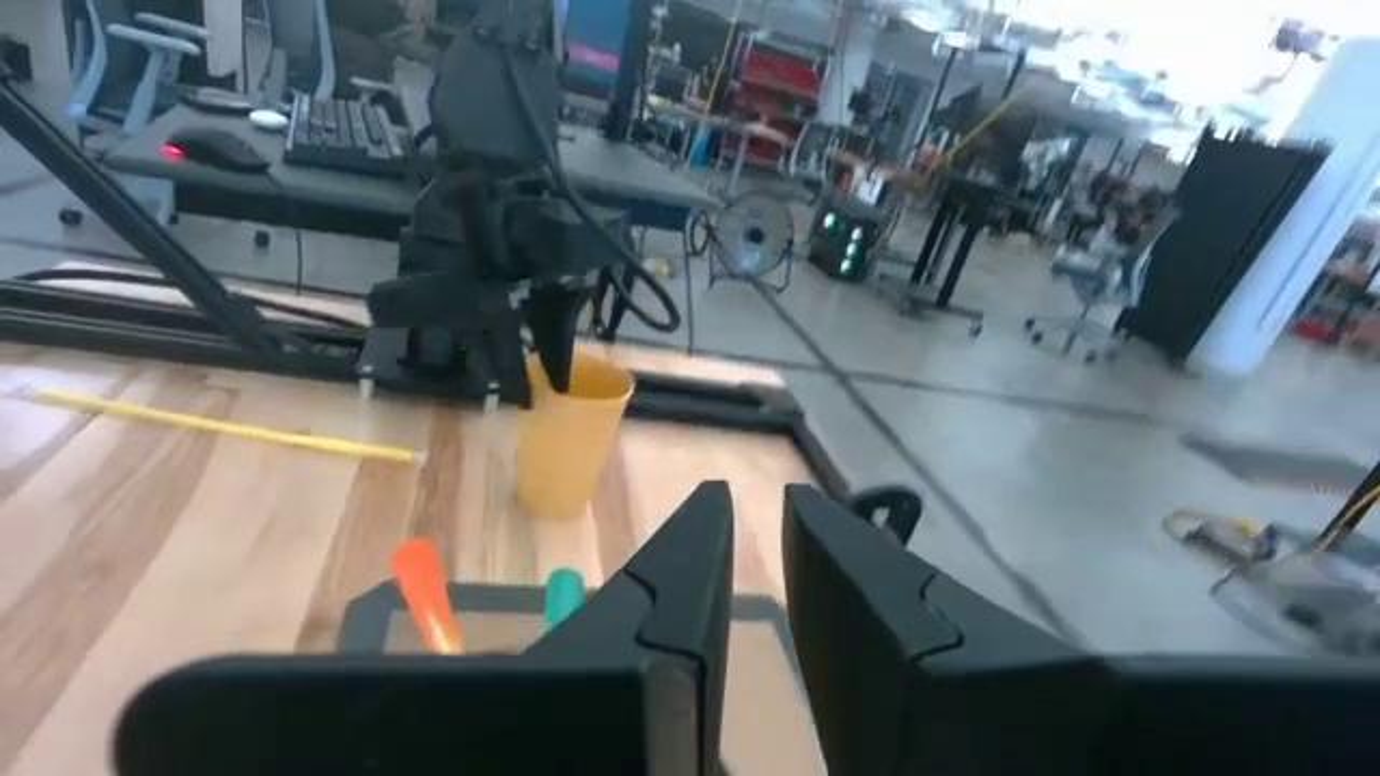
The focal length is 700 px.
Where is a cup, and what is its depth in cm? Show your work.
Position in the image: (568, 434)
Edges: (563, 515), (583, 352)
Apparent size = √((583 - 563)² + (515 - 352)²) = 164 px
Actual size ≈ 12.2 cm
Distance = focal length × actual size / apparent size = 700 × 12.2 / 164 = 52.1 cm
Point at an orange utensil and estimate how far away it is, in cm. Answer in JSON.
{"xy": [419, 572], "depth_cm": 29.6}
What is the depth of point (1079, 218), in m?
5.211
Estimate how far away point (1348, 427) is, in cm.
514.7
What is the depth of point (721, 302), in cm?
396.7
